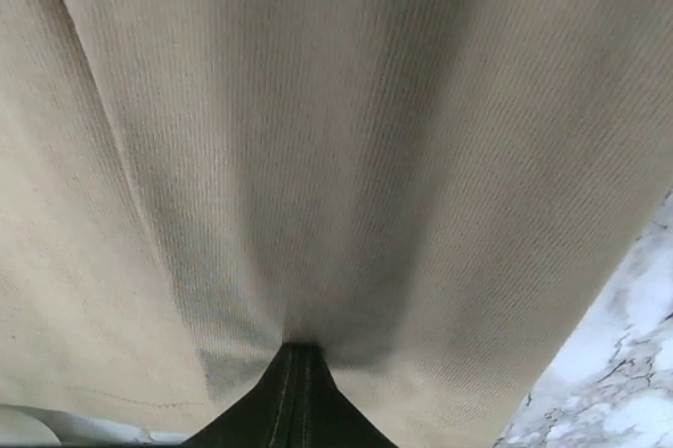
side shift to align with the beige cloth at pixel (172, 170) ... Left 0.02 meters.
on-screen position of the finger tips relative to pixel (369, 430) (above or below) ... Above.
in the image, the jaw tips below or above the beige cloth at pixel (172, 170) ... Below.
